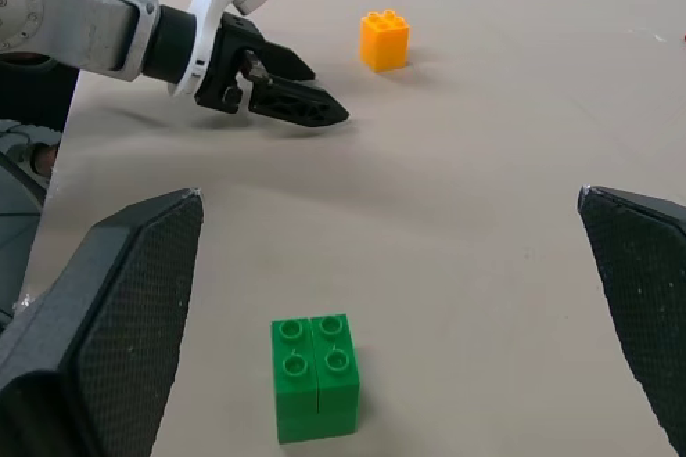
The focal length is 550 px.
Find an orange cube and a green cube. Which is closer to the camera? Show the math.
Orange cube: pixel (385, 40), depth ≈ 45.5 cm
Green cube: pixel (315, 375), depth ≈ 19.4 cm
Compare the depths: 19.4 < 45.5
Answer: green cube
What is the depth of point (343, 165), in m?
0.359
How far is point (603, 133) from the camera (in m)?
0.407
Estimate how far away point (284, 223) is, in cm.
30.9
